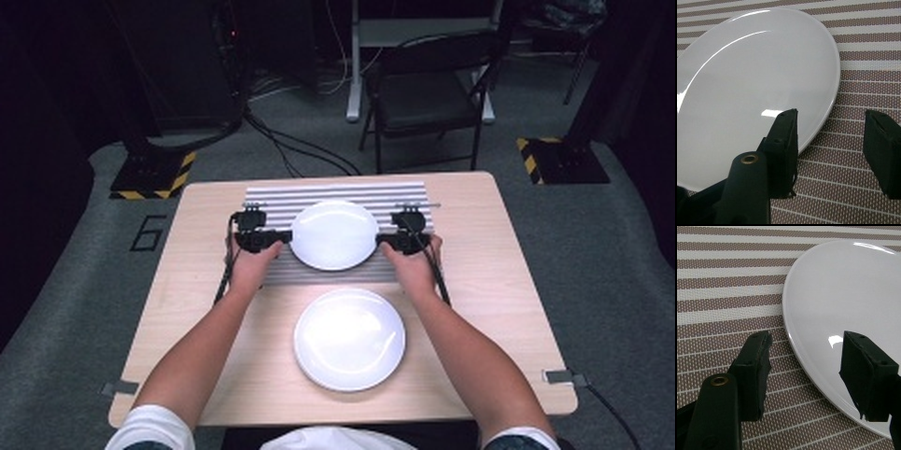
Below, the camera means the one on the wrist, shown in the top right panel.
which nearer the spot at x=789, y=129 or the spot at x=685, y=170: the spot at x=789, y=129
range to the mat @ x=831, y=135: 16.2 cm
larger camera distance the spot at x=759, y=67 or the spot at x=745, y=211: the spot at x=759, y=67
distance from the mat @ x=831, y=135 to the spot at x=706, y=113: 13.4 cm
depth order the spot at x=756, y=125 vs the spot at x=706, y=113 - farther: the spot at x=706, y=113
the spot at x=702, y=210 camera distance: 6.5 cm
